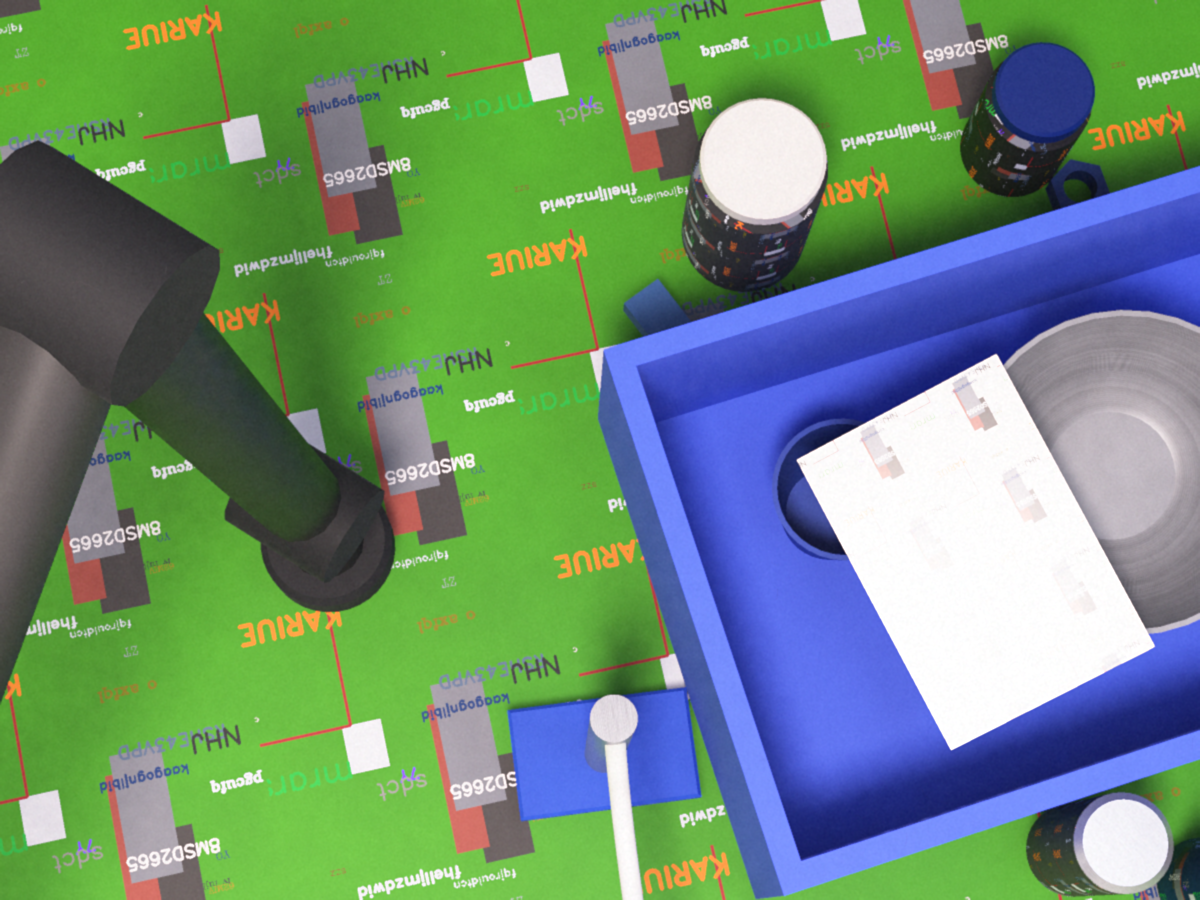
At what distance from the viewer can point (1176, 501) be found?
1.293m

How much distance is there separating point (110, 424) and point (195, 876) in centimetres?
27.5

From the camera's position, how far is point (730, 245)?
1309mm

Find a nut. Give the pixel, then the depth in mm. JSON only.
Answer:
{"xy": [1077, 173], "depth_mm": 1408}

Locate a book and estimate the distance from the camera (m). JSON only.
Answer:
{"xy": [975, 552], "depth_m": 1.227}

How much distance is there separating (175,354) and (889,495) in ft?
1.910

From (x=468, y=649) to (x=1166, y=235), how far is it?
0.474m

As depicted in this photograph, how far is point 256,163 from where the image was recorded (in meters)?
1.411

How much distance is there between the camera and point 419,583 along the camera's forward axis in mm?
1360

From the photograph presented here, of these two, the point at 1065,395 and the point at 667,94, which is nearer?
the point at 1065,395

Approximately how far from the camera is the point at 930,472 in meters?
1.230

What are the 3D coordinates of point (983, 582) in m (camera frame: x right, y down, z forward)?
(0.206, 0.071, 1.226)

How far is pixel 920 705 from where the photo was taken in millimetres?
1348

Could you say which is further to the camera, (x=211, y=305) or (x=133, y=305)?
(x=211, y=305)

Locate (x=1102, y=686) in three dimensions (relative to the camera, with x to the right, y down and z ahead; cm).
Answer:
(29.8, 14.0, 135.2)

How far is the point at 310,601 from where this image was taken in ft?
4.344

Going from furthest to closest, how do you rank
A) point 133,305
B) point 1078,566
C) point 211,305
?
point 211,305
point 1078,566
point 133,305

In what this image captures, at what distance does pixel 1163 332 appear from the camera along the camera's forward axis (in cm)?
125.6

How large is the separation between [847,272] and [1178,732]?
13.36 inches
